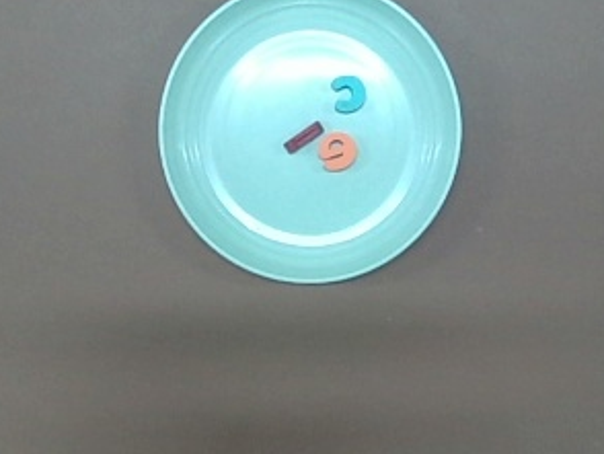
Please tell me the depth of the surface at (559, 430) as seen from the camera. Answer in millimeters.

569 mm from the camera.

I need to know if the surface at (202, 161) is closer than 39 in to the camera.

Yes.

